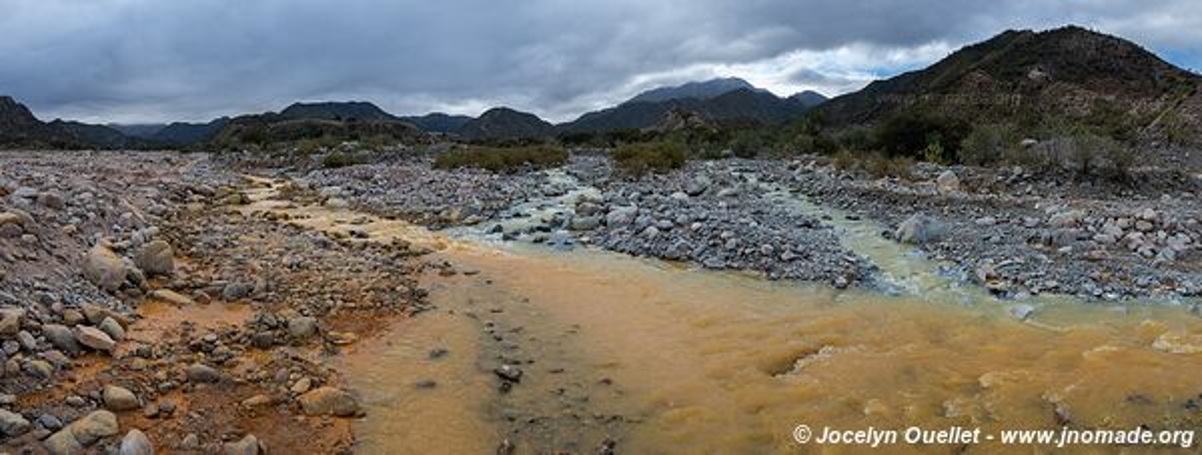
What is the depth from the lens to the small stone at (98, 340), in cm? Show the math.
Opposite edges: (74, 331), (116, 346)
True size across the view ≈ 37.4 cm
Size in the image = √((116 - 74)² + (346 - 331)²) = 45 px
Focal length ≈ 790 px
Depth = focal length × true size / size in the image = 790 × 37.4 / 45 = 656.6 cm
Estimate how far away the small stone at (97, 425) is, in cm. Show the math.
Opposite edges: (73, 434), (116, 416)
True size across the view ≈ 31.2 cm
Size in the image = √((116 - 73)² + (434 - 416)²) = 47 px
Depth = focal length × true size / size in the image = 790 × 31.2 / 47 = 524.4 cm
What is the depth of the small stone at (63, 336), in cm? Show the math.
Opposite edges: (41, 329), (80, 345)
True size across the view ≈ 34.6 cm
Size in the image = √((80 - 41)² + (345 - 329)²) = 42 px
Depth = focal length × true size / size in the image = 790 × 34.6 / 42 = 650.8 cm
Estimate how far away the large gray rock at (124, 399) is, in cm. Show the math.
Opposite edges: (101, 395), (141, 402)
True size across the view ≈ 28.8 cm
Size in the image = √((141 - 101)² + (402 - 395)²) = 41 px
Depth = focal length × true size / size in the image = 790 × 28.8 / 41 = 554.9 cm
